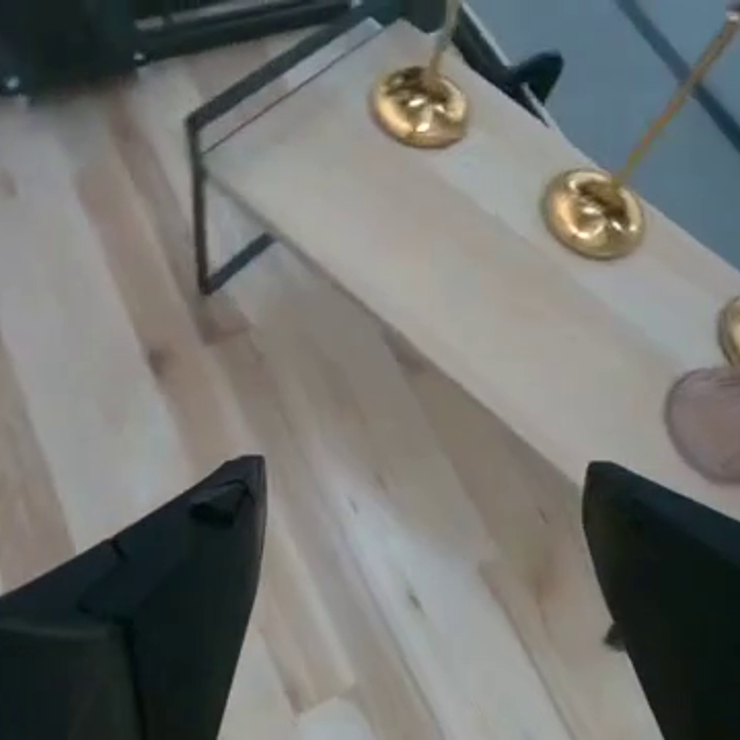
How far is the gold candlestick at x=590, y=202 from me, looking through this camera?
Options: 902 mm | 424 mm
424 mm
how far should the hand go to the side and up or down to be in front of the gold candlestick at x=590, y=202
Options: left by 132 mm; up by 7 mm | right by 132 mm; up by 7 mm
right by 132 mm; up by 7 mm
